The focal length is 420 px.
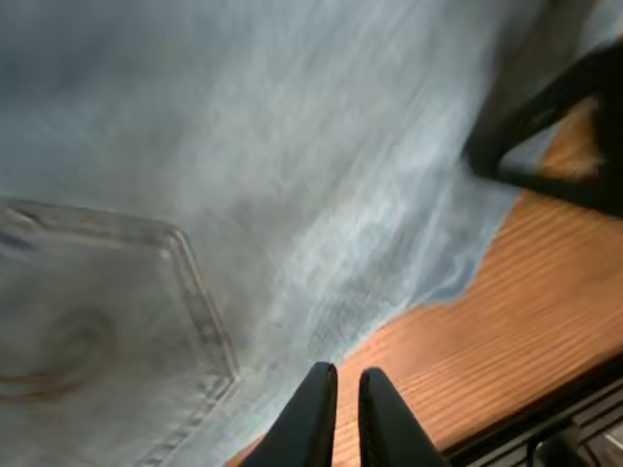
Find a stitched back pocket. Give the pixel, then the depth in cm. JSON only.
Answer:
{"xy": [64, 323], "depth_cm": 20.3}

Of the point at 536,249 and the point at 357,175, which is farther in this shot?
the point at 536,249

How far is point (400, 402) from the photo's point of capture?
72mm

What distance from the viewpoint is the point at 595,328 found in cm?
31.6

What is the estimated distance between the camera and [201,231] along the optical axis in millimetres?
206

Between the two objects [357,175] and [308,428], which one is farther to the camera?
[357,175]

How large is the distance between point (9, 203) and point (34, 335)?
0.061 meters

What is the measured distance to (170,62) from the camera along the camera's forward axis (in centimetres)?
17.6

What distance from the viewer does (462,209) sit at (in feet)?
0.794

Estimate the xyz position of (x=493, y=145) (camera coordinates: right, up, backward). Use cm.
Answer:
(9.2, 4.4, -20.5)

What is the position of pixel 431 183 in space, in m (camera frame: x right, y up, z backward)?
(0.067, 0.028, -0.231)

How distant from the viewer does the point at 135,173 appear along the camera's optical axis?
189 millimetres

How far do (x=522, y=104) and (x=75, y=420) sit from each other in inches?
11.37

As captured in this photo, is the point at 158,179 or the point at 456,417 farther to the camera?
the point at 456,417

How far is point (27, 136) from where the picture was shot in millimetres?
174

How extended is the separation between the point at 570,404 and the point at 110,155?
0.365 m

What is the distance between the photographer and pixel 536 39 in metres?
0.212

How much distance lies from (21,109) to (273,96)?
0.318 feet
